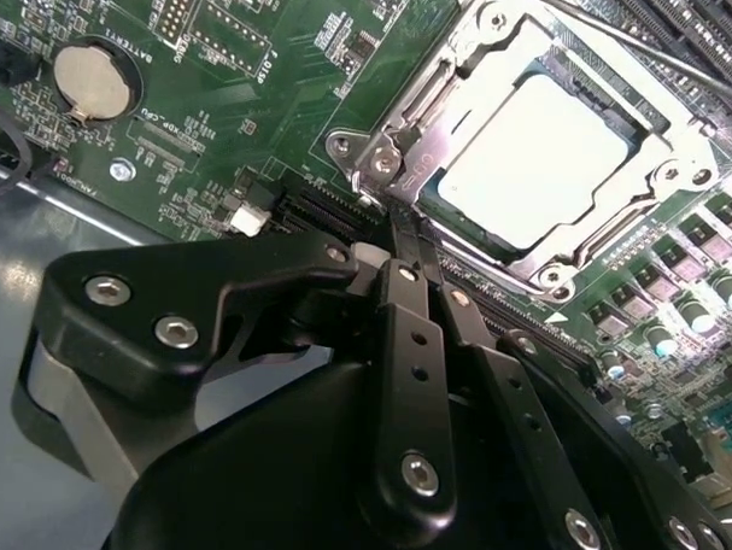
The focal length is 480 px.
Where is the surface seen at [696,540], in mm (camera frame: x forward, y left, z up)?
(76, -53, -42)

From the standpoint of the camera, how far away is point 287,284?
0.321 feet

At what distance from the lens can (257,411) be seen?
0.230 ft

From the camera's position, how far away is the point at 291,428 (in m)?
0.070

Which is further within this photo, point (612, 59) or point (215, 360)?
point (612, 59)

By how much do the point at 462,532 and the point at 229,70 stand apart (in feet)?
0.404

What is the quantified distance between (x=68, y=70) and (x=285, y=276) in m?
0.089

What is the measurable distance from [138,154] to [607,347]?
0.182m

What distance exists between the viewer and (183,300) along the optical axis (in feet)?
0.253

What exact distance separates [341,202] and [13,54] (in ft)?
0.320

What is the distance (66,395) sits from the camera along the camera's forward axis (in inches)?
2.76

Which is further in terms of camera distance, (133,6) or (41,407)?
(133,6)

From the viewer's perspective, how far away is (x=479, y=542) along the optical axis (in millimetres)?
65

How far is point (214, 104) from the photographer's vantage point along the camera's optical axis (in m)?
0.136

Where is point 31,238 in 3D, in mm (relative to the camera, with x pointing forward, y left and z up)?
(138, 97, 11)

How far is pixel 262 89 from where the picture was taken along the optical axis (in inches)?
5.24

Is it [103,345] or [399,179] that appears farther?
[399,179]
